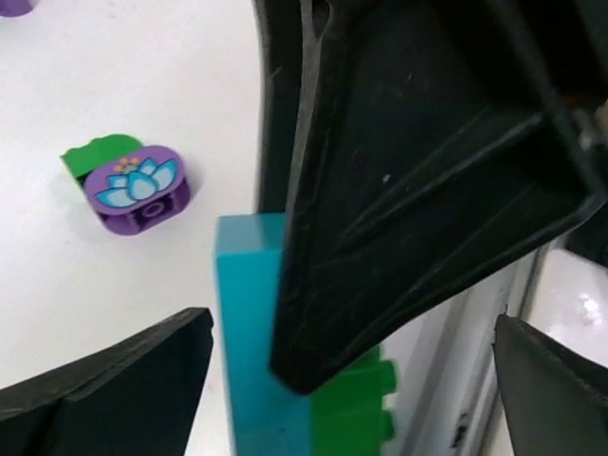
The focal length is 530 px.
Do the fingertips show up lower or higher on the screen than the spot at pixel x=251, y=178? lower
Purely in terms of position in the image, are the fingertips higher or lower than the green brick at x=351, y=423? higher
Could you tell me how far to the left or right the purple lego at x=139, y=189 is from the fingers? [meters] left by 0.141 meters
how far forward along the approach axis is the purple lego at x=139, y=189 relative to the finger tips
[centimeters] 16.4 centimeters
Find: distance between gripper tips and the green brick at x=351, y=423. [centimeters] 2.8 centimeters
